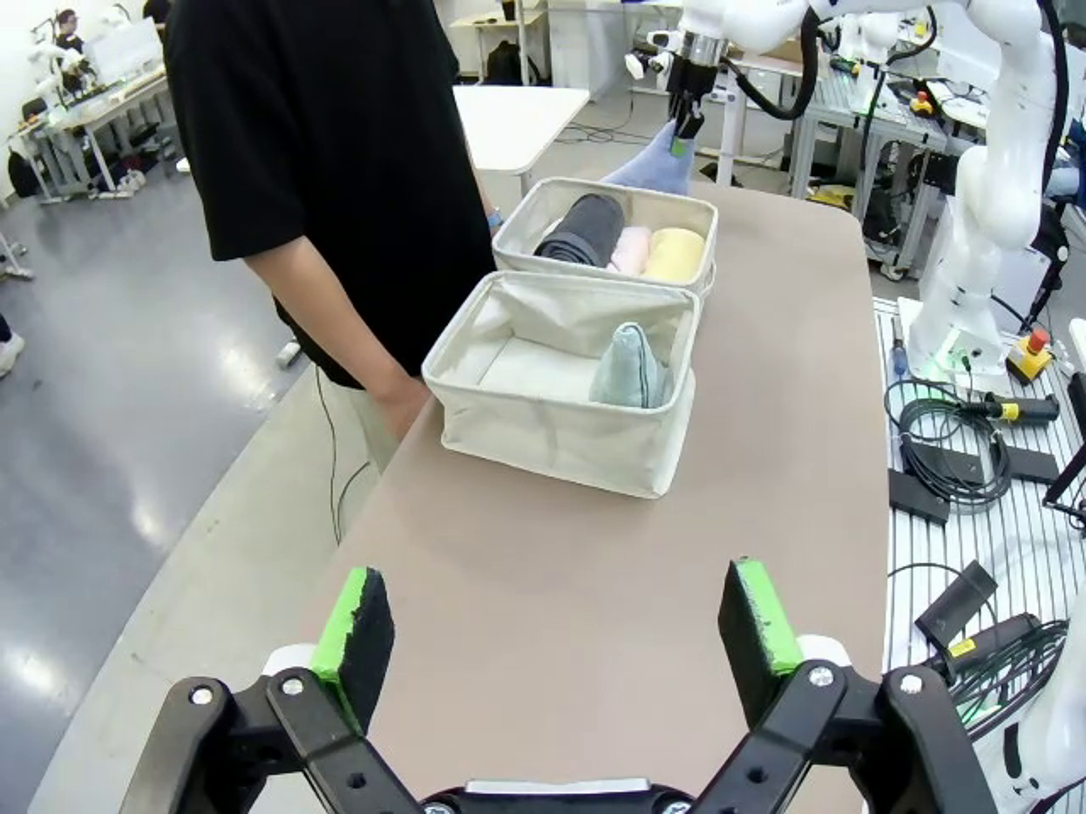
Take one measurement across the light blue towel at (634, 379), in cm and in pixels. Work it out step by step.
Physical span ≈ 6.8 cm
Edge pixels: (625, 406), (647, 341)
Apparent span = sqrt((647 - 625)^2 + (406 - 341)^2) = 69 px
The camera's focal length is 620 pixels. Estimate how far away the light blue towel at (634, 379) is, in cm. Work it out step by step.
Depth = focal length * physical span / apparent span = 620 * 6.8 / 69 = 61.1 cm
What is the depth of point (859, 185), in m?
2.117
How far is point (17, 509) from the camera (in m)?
1.796
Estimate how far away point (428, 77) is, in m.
0.677
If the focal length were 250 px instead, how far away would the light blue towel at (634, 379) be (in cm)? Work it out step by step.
Depth = focal length * physical span / apparent span = 250 * 6.8 / 69 = 24.6 cm
